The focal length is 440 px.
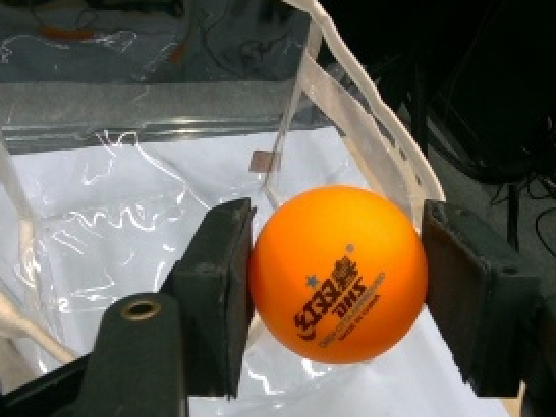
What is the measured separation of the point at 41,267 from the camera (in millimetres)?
357

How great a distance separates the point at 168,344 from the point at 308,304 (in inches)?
1.26

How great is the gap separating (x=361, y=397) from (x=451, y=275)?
0.30 meters

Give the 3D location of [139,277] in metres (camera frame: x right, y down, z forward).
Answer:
(-0.114, 0.057, 0.371)

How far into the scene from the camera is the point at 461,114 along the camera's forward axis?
1559 mm

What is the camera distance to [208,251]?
3.25 inches

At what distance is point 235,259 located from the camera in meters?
0.08

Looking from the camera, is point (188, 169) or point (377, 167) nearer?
point (377, 167)

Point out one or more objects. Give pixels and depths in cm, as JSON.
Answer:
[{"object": "smooth orange ball", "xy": [339, 273], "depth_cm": 8.5}]

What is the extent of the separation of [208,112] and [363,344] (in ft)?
1.24

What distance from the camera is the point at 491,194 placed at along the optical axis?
1.53 metres

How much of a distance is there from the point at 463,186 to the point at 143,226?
1.37 metres

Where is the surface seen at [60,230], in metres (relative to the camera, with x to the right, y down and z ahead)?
(-0.183, 0.019, 0.379)

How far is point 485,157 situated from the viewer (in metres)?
1.55

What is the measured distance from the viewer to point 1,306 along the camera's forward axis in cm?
13.1

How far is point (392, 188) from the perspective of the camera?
0.926 ft

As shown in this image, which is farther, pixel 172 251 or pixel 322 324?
pixel 172 251

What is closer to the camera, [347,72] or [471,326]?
[471,326]
